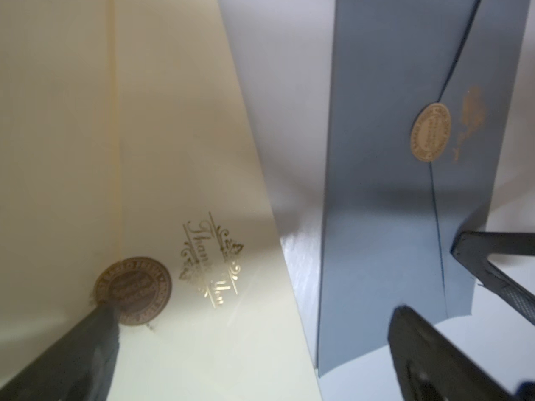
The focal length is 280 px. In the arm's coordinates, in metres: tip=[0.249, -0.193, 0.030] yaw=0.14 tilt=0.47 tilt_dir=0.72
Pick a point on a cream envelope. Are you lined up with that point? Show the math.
Cream envelope: pixel (200, 127)
Going straight down, the gripper lands at: (232, 281)
Error right in the picture ≈ -0.011 m
Error up in the picture ≈ 0.059 m
Picture right, in the arm's axes = (cos(yaw), sin(yaw)) = (cos(0.14), sin(0.14)) = (0.990, 0.140)
Picture up, in the arm's axes = (-sin(yaw), cos(yaw)) = (-0.140, 0.990)
Move = error right * picture right + error up * picture up = -0.011 * (0.990, 0.140) + 0.059 * (-0.140, 0.990) = (-0.019, 0.057) m
New position = tip + move = (0.249, -0.193) + (-0.019, 0.057) = (0.230, -0.136) m
Length of the move = sqrt((-0.019)^2 + 0.057^2) = 0.060 m
Lined up (within 0.02 m)? 0.060 >= 0.02, so no
